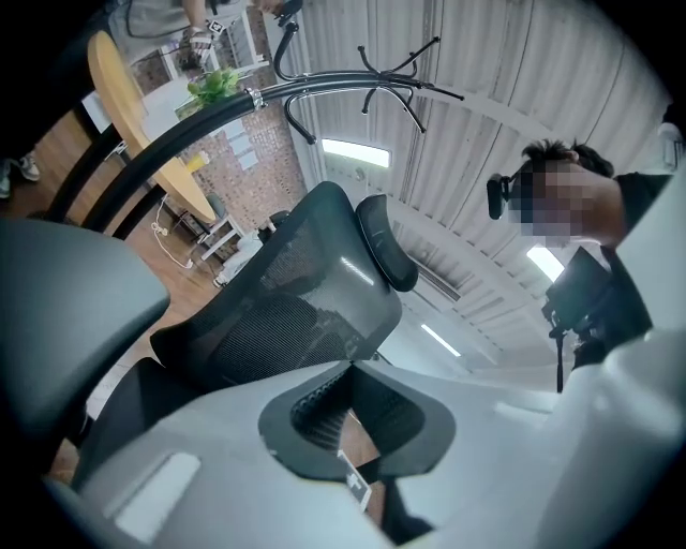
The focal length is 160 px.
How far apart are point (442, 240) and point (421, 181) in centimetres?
87.5

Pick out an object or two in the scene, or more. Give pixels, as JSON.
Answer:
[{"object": "mesh backrest", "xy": [291, 312]}]

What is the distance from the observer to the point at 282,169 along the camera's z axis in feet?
8.39

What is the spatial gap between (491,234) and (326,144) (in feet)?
8.21

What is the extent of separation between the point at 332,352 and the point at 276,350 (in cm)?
14.8

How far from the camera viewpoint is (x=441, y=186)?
1729 mm

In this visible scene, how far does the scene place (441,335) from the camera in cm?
343.4

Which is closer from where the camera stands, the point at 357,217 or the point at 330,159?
the point at 357,217

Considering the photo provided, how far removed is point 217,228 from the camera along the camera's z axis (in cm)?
212.9

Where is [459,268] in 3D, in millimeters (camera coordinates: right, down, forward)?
(1827, -135, 2333)

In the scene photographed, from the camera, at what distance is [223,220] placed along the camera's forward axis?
218.8 cm

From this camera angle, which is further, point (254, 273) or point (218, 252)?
point (218, 252)

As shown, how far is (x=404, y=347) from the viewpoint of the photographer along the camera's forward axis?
3874 millimetres

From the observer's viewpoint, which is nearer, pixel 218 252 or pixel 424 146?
pixel 424 146

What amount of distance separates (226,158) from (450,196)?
10.629 ft

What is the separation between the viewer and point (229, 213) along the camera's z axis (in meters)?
2.33

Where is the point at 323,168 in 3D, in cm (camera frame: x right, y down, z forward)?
(-44.2, -196.8, 260.1)

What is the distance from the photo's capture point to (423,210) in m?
2.19
